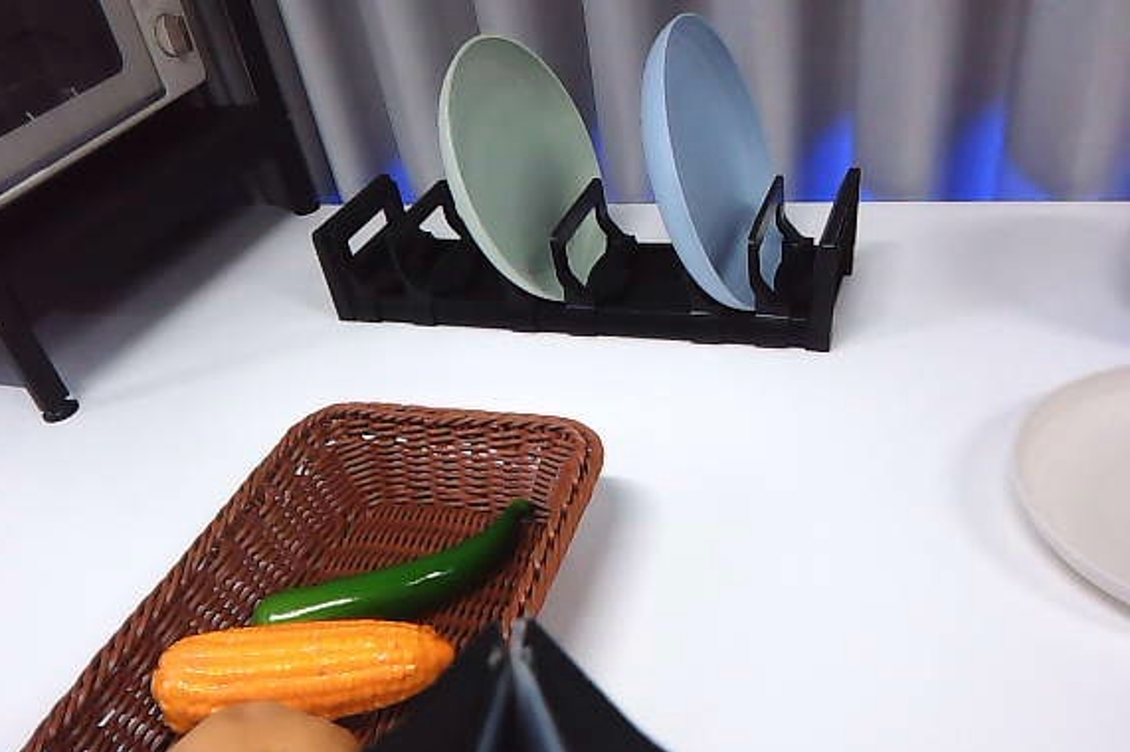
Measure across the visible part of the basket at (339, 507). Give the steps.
Actual size ≈ 28.2 cm
Edge pixels: (71, 685), (592, 431)
Apparent size = √((592 − 71)² + (685 − 431)²) = 580 px
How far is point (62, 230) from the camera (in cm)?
71.4
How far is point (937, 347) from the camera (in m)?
0.60
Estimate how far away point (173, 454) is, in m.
0.66
